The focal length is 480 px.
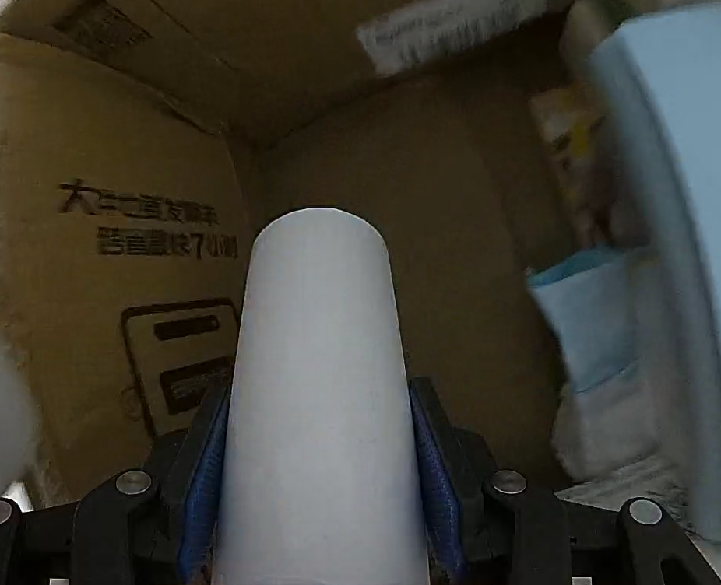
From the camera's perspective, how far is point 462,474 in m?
0.080

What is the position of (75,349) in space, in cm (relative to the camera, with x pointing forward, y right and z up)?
(12.6, -8.6, -1.9)

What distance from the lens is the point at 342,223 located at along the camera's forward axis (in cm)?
13.2

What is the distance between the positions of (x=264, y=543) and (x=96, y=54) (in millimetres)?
172

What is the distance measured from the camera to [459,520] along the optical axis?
71 millimetres

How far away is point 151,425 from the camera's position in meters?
0.147

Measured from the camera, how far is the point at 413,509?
0.088 metres

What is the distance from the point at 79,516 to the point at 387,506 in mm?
55

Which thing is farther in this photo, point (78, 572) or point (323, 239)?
point (323, 239)

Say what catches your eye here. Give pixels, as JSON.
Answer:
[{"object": "cardboard box", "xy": [128, 238]}]

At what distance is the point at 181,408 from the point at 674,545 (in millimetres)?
156

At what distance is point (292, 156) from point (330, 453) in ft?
0.624

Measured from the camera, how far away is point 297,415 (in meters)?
0.092

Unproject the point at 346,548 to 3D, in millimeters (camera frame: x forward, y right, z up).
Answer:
(77, -1, -46)

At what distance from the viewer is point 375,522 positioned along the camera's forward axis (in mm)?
81

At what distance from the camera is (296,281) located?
0.116 m

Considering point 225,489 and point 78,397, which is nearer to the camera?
point 225,489

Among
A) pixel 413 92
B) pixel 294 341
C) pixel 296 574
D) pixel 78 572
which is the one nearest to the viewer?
pixel 78 572
